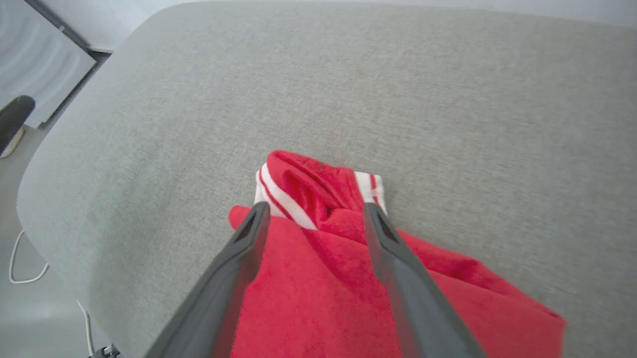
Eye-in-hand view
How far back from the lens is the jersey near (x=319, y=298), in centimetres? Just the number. 15.4
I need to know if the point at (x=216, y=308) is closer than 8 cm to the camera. Yes
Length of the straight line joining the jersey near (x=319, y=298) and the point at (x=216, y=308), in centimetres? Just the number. 10.5
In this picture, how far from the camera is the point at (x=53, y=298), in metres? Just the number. 0.807
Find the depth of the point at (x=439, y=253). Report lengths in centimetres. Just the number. 14.5
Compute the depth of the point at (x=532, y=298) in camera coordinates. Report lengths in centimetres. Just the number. 13.8
